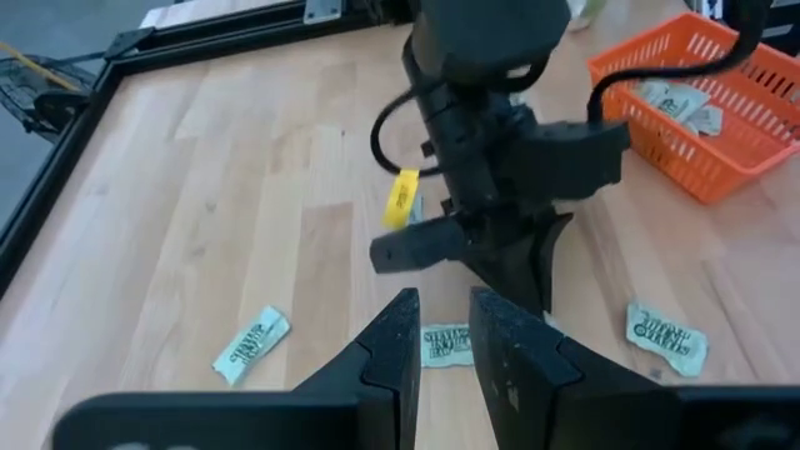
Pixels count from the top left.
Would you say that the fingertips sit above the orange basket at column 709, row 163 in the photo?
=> No.
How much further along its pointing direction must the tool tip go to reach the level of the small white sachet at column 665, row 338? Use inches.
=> Roughly 5.0 in.
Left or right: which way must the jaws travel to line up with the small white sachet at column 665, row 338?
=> Right.
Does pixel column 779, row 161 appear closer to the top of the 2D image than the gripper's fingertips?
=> Yes.
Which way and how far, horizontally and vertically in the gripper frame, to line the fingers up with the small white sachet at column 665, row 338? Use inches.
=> 6.4 in to the right, 4.0 in down.
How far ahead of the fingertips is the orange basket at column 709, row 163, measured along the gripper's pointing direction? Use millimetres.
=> Roughly 182 mm.
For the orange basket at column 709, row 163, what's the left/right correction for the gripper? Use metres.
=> 0.202 m to the right.
